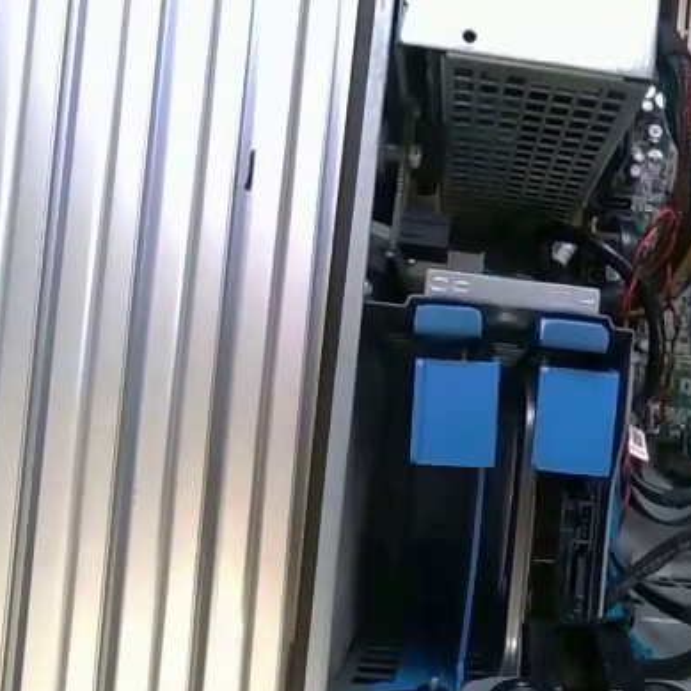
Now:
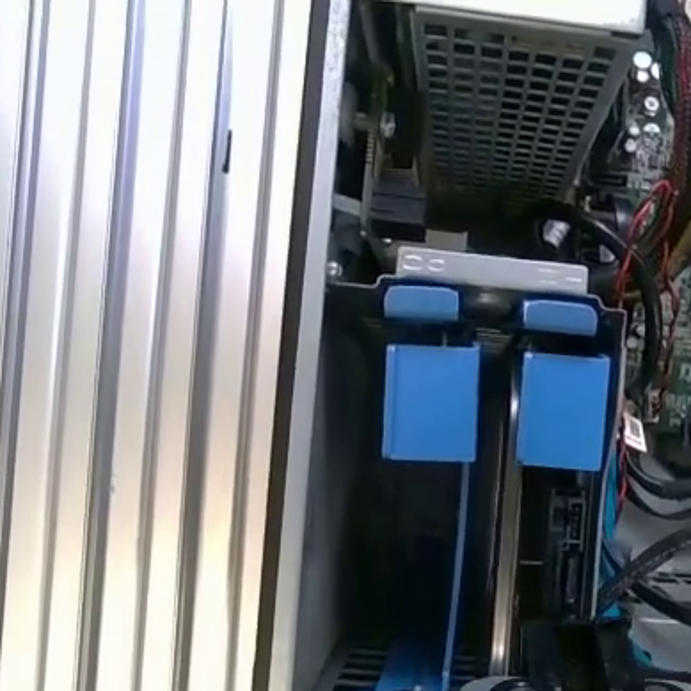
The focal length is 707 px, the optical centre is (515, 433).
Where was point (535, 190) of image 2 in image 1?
[546, 213]
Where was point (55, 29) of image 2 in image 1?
[91, 53]
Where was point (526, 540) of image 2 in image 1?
[539, 540]
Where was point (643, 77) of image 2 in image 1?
[648, 106]
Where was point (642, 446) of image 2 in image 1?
[644, 456]
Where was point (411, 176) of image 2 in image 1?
[434, 202]
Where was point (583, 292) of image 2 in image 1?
[595, 312]
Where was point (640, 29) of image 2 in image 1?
[650, 75]
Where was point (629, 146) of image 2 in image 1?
[634, 171]
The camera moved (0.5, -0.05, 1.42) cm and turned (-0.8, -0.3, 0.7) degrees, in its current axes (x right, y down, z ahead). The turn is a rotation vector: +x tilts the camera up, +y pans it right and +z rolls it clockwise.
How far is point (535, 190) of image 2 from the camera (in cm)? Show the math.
In image 1: (546, 213)
Lens distortion: small
Without the rotation = (546, 213) rotated by (0.8, 0.3, -0.7) degrees = (547, 202)
Disparity in x = 547 − 535 = 12 px
Pixels from centre = 547 − 515 = 32 px
Depth = (focal length × move right − pixels from centre × move ahead) / disparity = (707 × 0.5 − 32 × 1.42) / 12 = (353.5 − 45.44) / 12 = 308.06 / 12 = 25.7 cm
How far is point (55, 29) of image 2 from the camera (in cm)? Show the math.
In image 1: (91, 53)
Lens distortion: too large to triangulate
Estimated depth ≈ 29.1 cm
